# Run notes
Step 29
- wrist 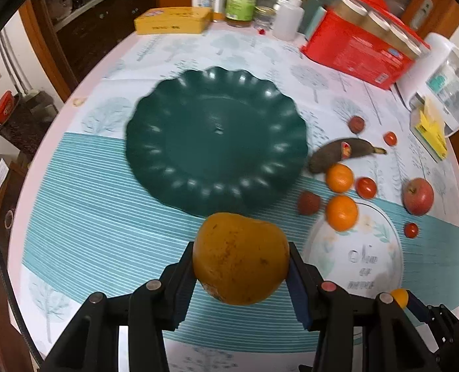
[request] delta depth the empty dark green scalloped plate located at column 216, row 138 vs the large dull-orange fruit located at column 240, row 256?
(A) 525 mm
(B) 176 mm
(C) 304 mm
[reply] (B) 176 mm
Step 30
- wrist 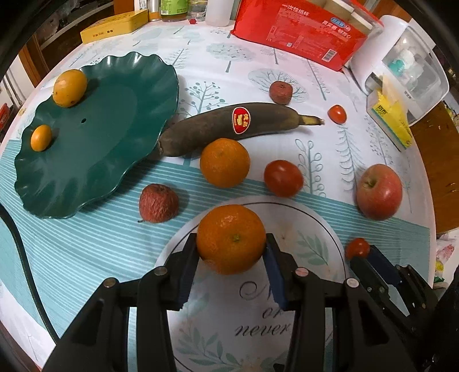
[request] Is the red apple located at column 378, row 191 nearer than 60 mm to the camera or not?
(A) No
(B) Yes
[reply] (A) No
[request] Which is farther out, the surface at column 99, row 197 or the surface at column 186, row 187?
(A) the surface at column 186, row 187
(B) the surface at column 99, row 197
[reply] (A) the surface at column 186, row 187
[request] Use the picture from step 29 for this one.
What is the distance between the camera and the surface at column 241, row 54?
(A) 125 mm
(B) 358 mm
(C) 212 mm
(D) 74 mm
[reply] (B) 358 mm
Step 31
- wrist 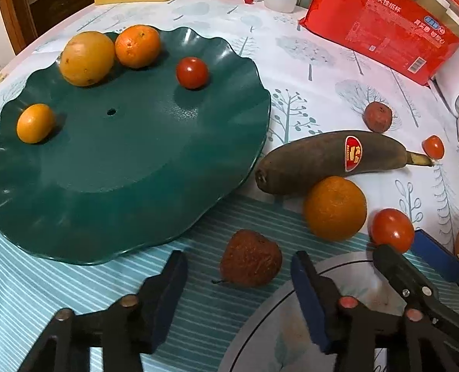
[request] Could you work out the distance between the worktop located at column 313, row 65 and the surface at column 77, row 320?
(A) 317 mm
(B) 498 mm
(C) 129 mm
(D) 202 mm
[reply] (A) 317 mm
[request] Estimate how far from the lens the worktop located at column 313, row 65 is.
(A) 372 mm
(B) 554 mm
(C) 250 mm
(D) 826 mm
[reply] (C) 250 mm
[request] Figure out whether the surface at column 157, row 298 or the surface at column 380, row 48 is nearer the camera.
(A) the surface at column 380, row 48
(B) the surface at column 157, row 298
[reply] (B) the surface at column 157, row 298
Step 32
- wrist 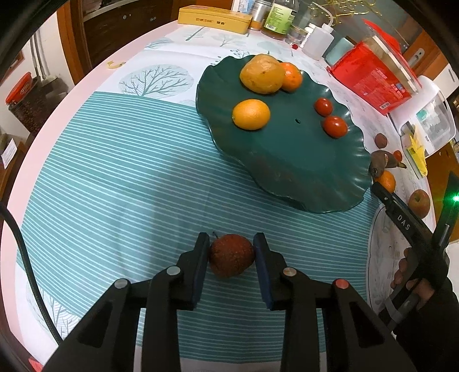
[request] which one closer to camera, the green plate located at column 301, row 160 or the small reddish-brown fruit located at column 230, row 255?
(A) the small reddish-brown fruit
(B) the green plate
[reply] (A) the small reddish-brown fruit
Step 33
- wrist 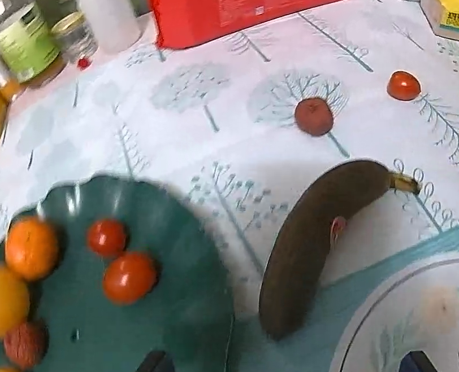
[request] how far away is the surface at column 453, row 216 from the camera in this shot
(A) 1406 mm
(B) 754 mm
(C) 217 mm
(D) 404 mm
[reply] (C) 217 mm
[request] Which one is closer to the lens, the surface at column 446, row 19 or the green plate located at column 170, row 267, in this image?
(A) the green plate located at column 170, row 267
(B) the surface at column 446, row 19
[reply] (A) the green plate located at column 170, row 267
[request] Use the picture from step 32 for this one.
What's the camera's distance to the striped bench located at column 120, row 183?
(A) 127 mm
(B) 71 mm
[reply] (A) 127 mm
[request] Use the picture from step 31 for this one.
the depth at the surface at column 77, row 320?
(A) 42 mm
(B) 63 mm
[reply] (B) 63 mm
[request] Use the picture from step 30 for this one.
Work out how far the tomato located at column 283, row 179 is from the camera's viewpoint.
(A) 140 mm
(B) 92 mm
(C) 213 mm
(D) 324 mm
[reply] (A) 140 mm
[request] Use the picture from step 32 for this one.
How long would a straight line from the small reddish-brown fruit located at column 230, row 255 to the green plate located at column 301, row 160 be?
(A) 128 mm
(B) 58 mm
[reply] (A) 128 mm
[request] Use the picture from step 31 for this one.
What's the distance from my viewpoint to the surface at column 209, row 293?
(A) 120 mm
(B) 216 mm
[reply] (A) 120 mm
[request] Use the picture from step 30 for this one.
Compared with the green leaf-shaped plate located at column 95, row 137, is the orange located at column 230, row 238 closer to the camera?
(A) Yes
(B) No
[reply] (A) Yes
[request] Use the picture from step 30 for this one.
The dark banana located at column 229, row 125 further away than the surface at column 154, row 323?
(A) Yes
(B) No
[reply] (A) Yes
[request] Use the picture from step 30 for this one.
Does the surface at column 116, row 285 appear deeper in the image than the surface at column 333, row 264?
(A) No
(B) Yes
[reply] (A) No
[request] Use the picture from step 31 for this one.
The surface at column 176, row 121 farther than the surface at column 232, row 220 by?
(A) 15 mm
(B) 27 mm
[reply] (B) 27 mm
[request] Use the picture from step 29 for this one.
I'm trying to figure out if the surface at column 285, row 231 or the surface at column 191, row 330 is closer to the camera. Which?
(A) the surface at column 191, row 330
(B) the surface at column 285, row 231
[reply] (A) the surface at column 191, row 330
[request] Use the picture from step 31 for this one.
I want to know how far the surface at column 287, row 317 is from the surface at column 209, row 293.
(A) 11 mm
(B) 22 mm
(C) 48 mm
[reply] (C) 48 mm
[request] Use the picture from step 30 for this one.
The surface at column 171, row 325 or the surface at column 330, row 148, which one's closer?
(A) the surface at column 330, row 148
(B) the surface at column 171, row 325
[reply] (B) the surface at column 171, row 325
